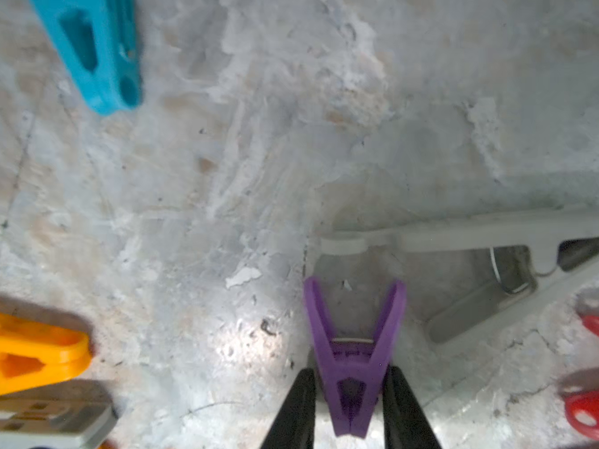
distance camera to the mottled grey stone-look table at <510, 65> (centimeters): 7.1
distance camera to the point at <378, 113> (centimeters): 7.9
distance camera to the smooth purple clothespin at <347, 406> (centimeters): 9.3
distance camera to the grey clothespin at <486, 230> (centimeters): 7.4
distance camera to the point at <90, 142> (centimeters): 9.3
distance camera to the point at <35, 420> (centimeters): 10.7
